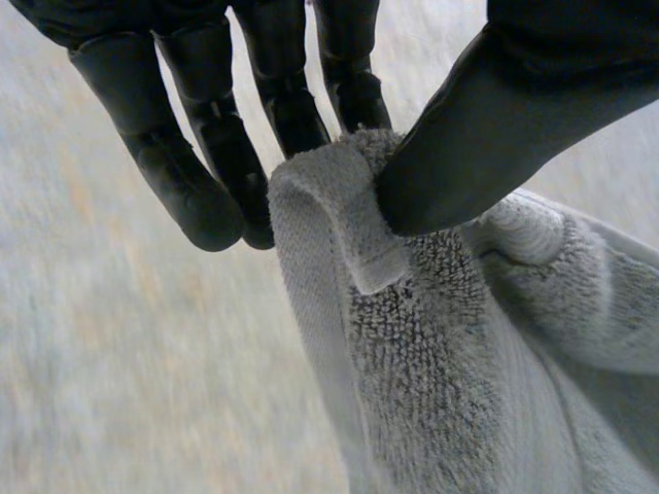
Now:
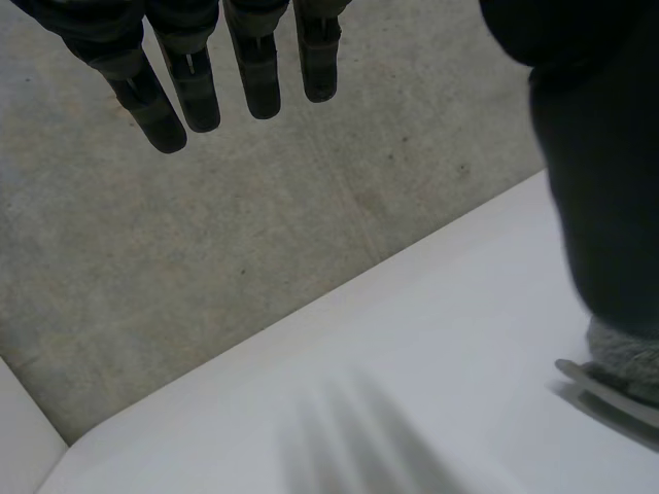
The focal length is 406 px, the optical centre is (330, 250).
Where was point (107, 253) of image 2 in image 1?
[155, 455]
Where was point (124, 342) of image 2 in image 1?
out of view
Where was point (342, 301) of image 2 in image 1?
out of view
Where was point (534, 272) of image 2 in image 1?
out of view
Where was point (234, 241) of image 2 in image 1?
[297, 446]
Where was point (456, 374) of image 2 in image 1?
out of view
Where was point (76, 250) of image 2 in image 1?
[121, 450]
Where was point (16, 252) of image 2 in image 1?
[54, 450]
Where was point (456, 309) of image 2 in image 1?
out of view
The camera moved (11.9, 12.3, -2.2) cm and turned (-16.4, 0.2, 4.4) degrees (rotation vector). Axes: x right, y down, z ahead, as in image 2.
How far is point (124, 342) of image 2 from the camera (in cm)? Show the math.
Same point in image 1: out of view, so can't triangulate
Depth by eye ≈ 62.4 cm
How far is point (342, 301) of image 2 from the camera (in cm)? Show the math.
Same point in image 1: out of view, so can't triangulate
Depth by eye ≈ 60.5 cm
